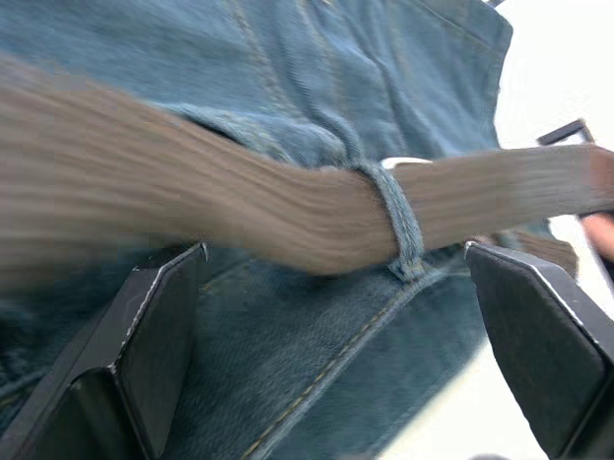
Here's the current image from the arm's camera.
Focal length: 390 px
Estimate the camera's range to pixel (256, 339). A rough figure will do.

about 10 centimeters

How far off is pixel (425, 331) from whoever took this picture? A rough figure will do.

about 14 centimeters

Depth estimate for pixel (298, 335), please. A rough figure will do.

about 11 centimeters

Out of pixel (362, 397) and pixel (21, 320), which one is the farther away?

pixel (362, 397)

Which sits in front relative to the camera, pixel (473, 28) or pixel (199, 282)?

pixel (199, 282)

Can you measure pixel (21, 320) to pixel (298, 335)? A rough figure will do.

about 6 centimeters

